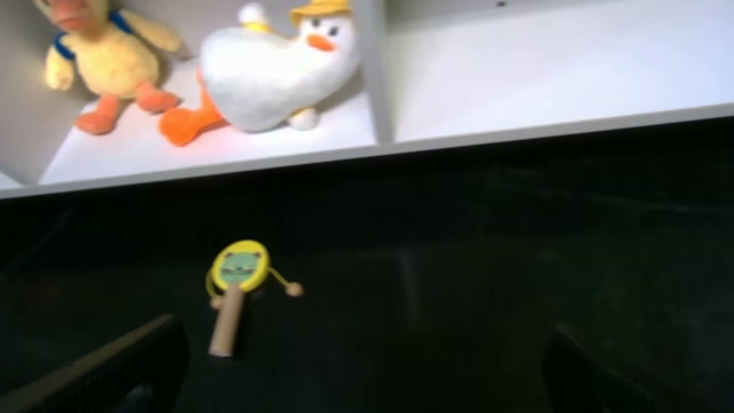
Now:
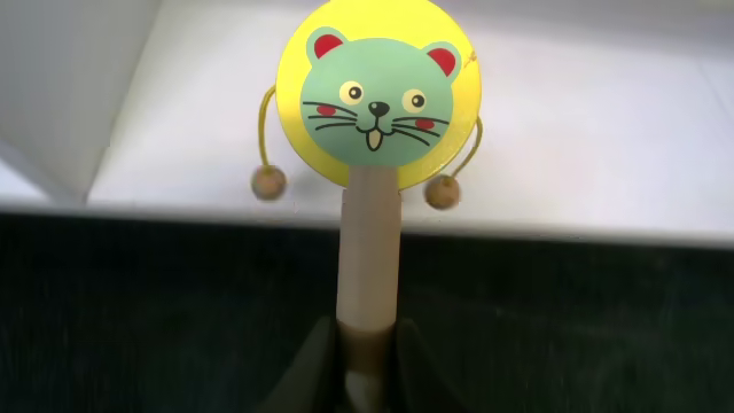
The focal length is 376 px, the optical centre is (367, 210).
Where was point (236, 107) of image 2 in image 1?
[458, 78]
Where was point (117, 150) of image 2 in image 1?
[395, 113]
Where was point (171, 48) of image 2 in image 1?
[404, 56]
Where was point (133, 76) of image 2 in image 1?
[387, 74]
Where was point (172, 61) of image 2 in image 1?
[407, 62]
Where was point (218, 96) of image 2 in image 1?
[444, 75]
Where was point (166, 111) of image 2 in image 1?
[416, 88]
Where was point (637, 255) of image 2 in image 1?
out of view
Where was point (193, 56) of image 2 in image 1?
[419, 57]
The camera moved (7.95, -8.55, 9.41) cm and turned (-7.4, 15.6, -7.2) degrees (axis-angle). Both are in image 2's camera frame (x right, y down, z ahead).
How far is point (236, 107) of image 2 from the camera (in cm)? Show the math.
In image 1: (458, 78)
Lens distortion: small
Corrected for the turn = (458, 78) rotated by (7.4, -15.6, 7.2) degrees = (375, 33)
Parallax in x = 375 - 236 = 139 px
Pixels from centre = 375 - 367 = 8 px
Depth = (focal length * move right - pixels from centre * move ahead) / parallax = (376 * 7.95 - 8 * 9.41) / 139 = (2989.2 - 75.28) / 139 = 2913.92 / 139 = 21.0 cm
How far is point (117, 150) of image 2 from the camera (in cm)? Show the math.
In image 1: (395, 113)
Lens distortion: small
Corrected for the turn = (395, 113) rotated by (7.4, -15.6, 7.2) degrees = (307, 55)
Parallax in x = 307 - 117 = 190 px
Pixels from centre = 307 - 367 = -60 px
Depth = (focal length * move right - pixels from centre * move ahead) / parallax = (376 * 7.95 - (-60) * 9.41) / 190 = (2989.2 - (-564.6)) / 190 = 3553.8 / 190 = 18.7 cm
